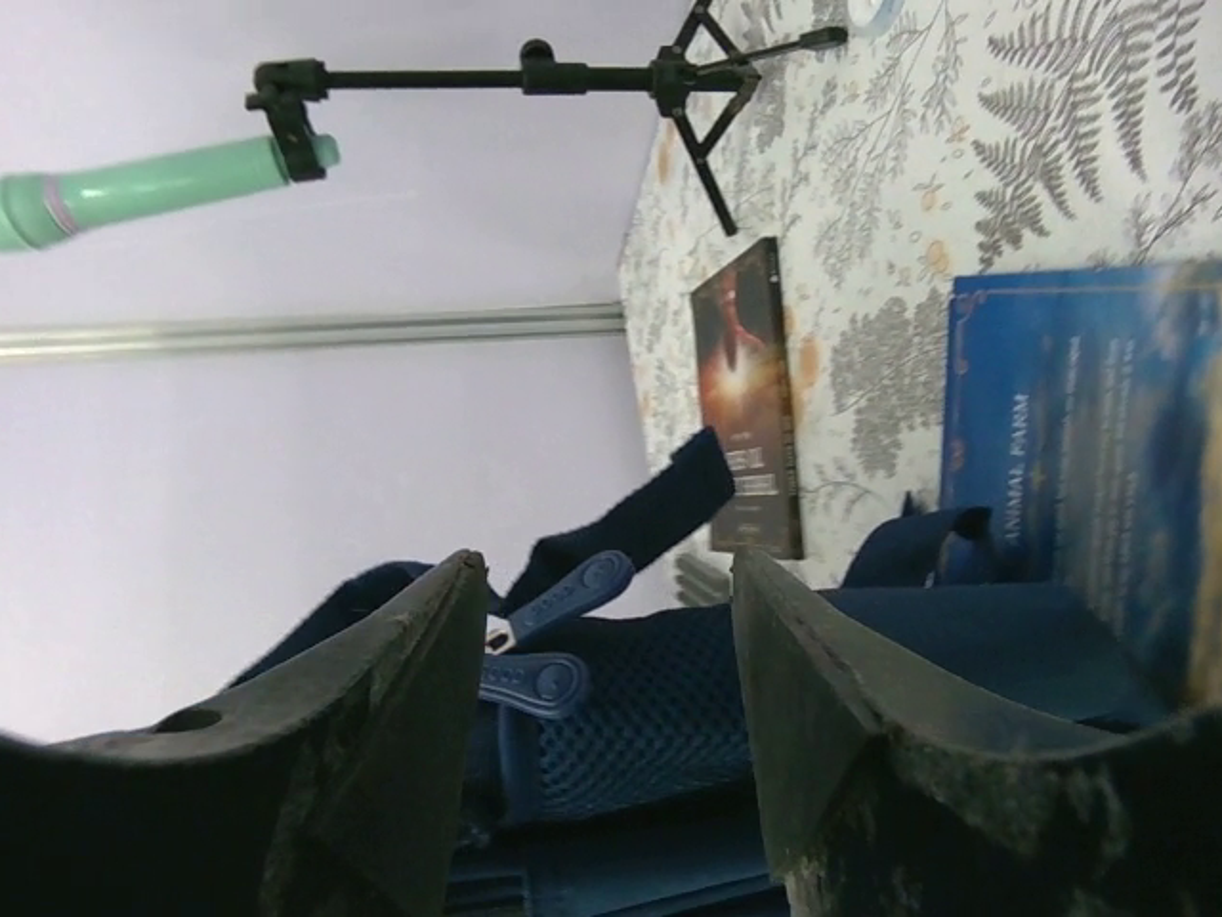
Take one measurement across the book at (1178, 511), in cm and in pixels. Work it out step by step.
Actual size ≈ 12.7 cm
Endpoints: (1178, 266), (1178, 696)
Size in pixels = 696 - 266 = 430 px
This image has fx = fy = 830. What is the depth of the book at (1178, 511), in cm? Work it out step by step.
Depth = focal length · actual size / size in pixels = 830 · 12.7 / 430 = 24.5 cm
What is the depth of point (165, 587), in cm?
88.3
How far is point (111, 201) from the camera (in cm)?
50.3
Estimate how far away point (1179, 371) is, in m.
0.238
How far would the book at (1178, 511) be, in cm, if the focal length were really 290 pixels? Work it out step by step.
Depth = focal length · actual size / size in pixels = 290 · 12.7 / 430 = 8.6 cm
